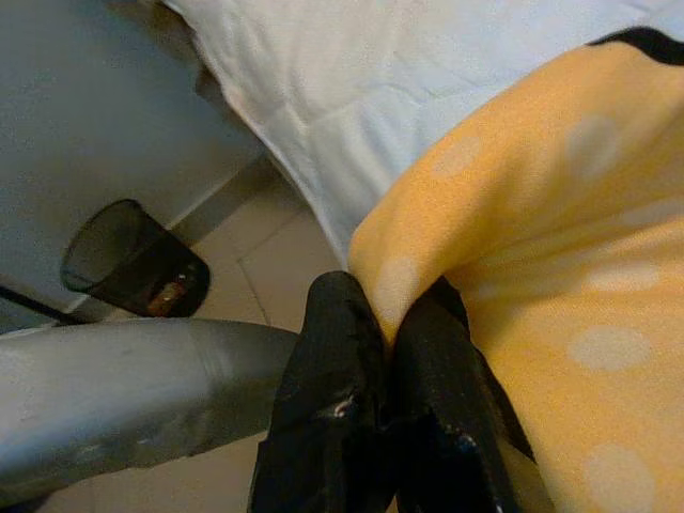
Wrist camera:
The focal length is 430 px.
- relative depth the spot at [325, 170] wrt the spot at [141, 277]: -755 mm.
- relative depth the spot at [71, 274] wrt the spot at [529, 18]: 851 mm.
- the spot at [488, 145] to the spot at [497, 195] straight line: 9 mm.
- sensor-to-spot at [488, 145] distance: 74 mm.
